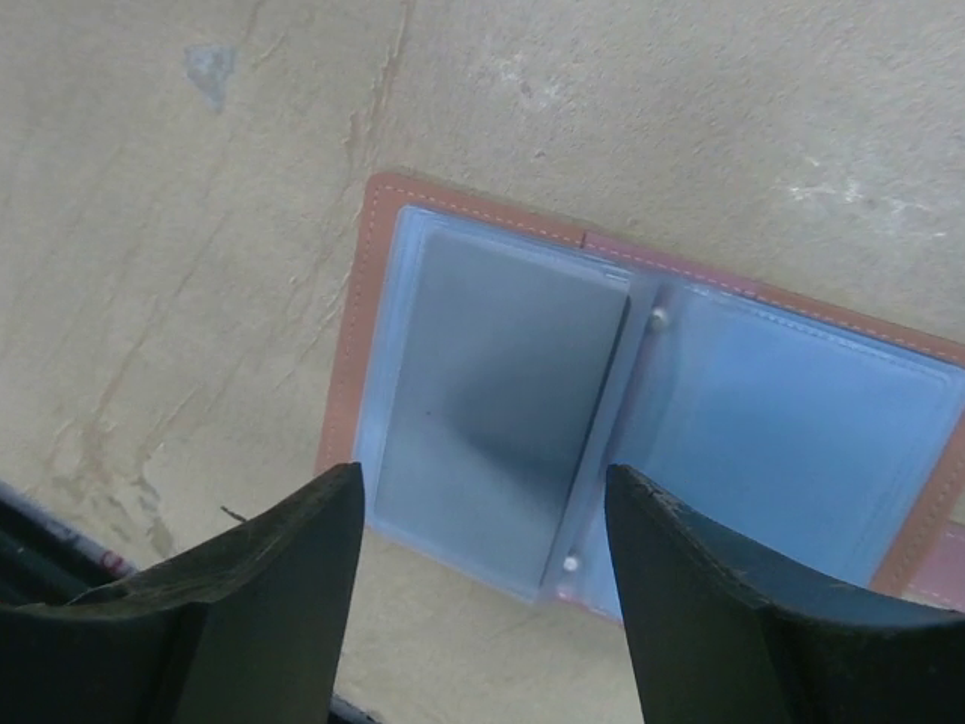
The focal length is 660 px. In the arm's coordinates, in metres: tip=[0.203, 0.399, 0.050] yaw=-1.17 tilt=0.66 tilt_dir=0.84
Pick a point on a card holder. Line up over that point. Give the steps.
Card holder: pixel (552, 353)
Spot straight below the gripper: (518, 446)
Offset right in the picture ≈ 0.009 m
Offset up in the picture ≈ 0.026 m
Picture right, in the arm's axes = (cos(yaw), sin(yaw)) = (cos(-1.17), sin(-1.17)) = (0.390, -0.921)
Picture up, in the arm's axes = (-sin(yaw), cos(yaw)) = (0.921, 0.390)
Move = offset right × picture right + offset up × picture up = 0.009 × (0.390, -0.921) + 0.026 × (0.921, 0.390) = (0.027, 0.002) m
New position = tip + move = (0.203, 0.399) + (0.027, 0.002) = (0.230, 0.401) m
Length of the move = √(0.027² + 0.002²) = 0.027 m
Lined up before moving (within 0.02 m)? 0.027 ≥ 0.02, so no
